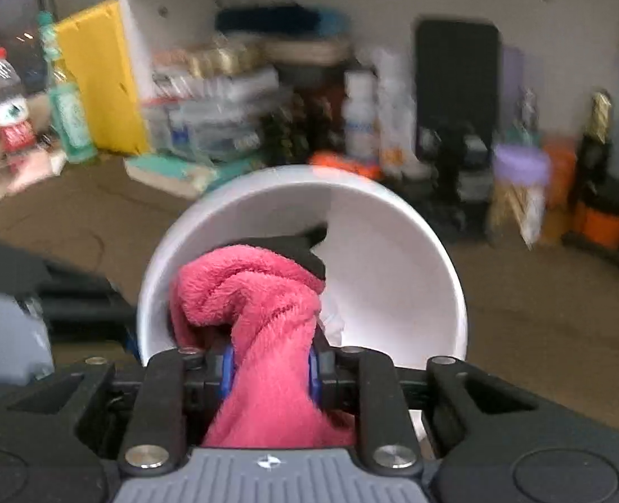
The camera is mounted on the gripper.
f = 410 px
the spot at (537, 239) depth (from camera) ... 31.0 cm
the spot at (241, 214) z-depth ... 16.3 cm
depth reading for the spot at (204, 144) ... 43.0 cm
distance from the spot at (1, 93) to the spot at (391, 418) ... 78.8 cm
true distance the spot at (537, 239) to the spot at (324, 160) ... 21.5 cm
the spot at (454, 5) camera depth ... 36.6 cm
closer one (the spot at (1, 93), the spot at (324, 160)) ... the spot at (324, 160)
